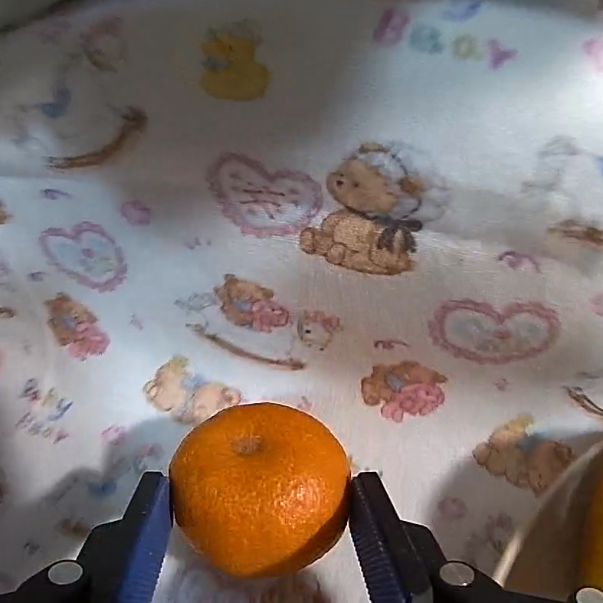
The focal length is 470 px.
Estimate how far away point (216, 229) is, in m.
0.122
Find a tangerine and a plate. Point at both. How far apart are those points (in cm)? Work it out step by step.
Tangerine: pixel (258, 475), depth ≈ 11.0 cm
Plate: pixel (539, 562), depth ≈ 11.6 cm
Offset across the image ≈ 9.2 cm
Depth offset = 11.6 − 11.0 = 0.6 cm
Total distance = √(offset across the image² + depth offset²) = √(9.2² + 0.6²) = 9.2 cm
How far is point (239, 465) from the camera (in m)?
0.113
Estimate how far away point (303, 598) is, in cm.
13.7
